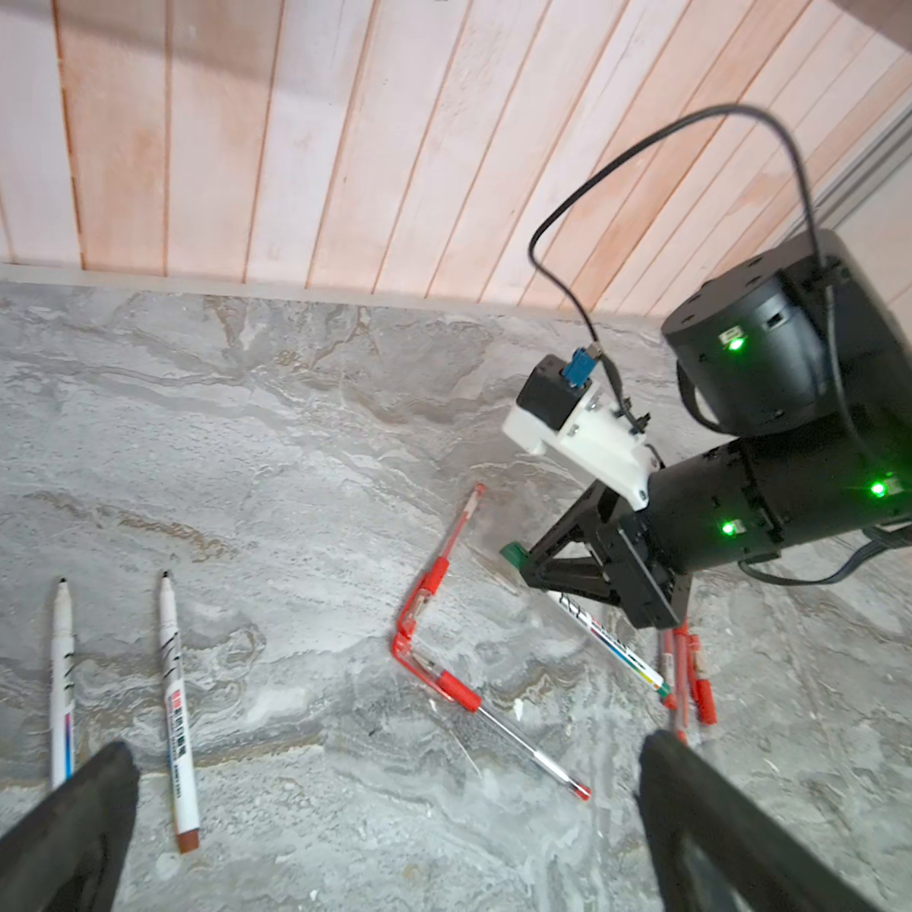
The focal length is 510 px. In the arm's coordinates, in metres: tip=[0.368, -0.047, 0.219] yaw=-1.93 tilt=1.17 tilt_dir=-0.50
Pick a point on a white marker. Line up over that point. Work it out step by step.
White marker: pixel (64, 698)
Spot straight below the gripper: (247, 859)
Error right in the image ≈ -0.098 m
Error up in the image ≈ 0.059 m
Image right, in the arm's axes = (cos(yaw), sin(yaw)) = (cos(-1.93), sin(-1.93)) = (-0.352, -0.936)
Image up, in the arm's axes = (-sin(yaw), cos(yaw)) = (0.936, -0.352)
Move = error right · image right + error up · image up = -0.098 · (-0.352, -0.936) + 0.059 · (0.936, -0.352) = (0.090, 0.071) m
Goal = tip + move = (0.368, -0.047) + (0.090, 0.071) = (0.458, 0.024) m
Length of the move = √(0.090² + 0.071²) = 0.115 m
Already lined up (within 0.02 m)? 0.115 ≥ 0.02, so no
